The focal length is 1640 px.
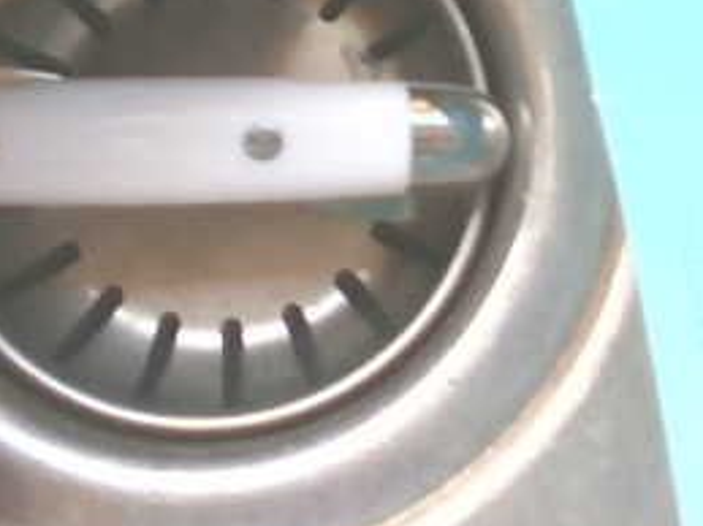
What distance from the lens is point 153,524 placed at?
22.0 centimetres

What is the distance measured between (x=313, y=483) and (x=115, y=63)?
6.5 centimetres

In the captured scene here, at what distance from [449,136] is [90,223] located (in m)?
0.053

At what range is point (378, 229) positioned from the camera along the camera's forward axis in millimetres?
230

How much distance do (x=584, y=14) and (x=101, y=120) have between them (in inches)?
2.49

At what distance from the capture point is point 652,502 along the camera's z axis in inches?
8.55

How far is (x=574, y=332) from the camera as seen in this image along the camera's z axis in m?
0.217

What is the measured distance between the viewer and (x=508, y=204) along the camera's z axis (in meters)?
0.220

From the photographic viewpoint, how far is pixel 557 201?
21.7 centimetres

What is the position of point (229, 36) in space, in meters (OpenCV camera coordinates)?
(-0.017, -0.032, 0.229)

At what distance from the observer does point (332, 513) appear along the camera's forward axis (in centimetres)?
22.0

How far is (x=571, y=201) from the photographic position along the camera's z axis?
216mm

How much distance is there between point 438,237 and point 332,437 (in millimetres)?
31

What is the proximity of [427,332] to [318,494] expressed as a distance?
25mm

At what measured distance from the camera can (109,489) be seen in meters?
0.220

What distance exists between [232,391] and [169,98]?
0.151 ft

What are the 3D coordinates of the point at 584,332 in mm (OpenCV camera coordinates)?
(31, 9, 217)

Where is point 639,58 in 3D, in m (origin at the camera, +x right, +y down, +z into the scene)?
(0.038, -0.027, 0.212)
